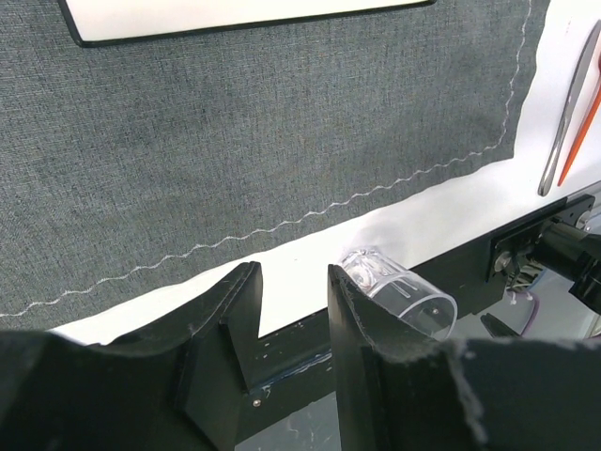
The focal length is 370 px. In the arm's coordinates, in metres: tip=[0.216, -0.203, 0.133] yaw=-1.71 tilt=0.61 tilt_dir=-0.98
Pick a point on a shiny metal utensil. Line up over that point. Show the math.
Shiny metal utensil: pixel (585, 60)
Spot straight below the gripper: (215, 173)
Error right in the image ≈ 0.389 m
Error up in the image ≈ 0.059 m
Image right, in the arm's axes = (cos(yaw), sin(yaw)) = (cos(-1.71), sin(-1.71)) = (-0.139, -0.990)
Image up, in the arm's axes = (-sin(yaw), cos(yaw)) = (0.990, -0.139)
Move = error right × image right + error up × image up = 0.389 × (-0.139, -0.990) + 0.059 × (0.990, -0.139) = (0.004, -0.393) m
New position = tip + move = (0.216, -0.203) + (0.004, -0.393) = (0.220, -0.596) m
Distance to move = √(0.004² + (-0.393)²) = 0.393 m
Lined up before moving (within 0.02 m)? 0.393 ≥ 0.02, so no
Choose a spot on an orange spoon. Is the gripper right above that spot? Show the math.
Orange spoon: pixel (587, 122)
Spot straight below the gripper: (215, 173)
Error right in the image ≈ 0.429 m
Error up in the image ≈ -0.007 m (as if seen from straight overhead; perspective puts the point's pixel above the landing spot)
Image right, in the arm's axes = (cos(yaw), sin(yaw)) = (cos(-1.71), sin(-1.71)) = (-0.139, -0.990)
Image up, in the arm's axes = (-sin(yaw), cos(yaw)) = (0.990, -0.139)
Move = error right × image right + error up × image up = 0.429 × (-0.139, -0.990) + (-0.007) × (0.990, -0.139) = (-0.067, -0.424) m
New position = tip + move = (0.216, -0.203) + (-0.067, -0.424) = (0.149, -0.627) m
Distance to move = √((-0.067)² + (-0.424)²) = 0.429 m
Lined up (within 0.02 m)? 0.429 ≥ 0.02, so no
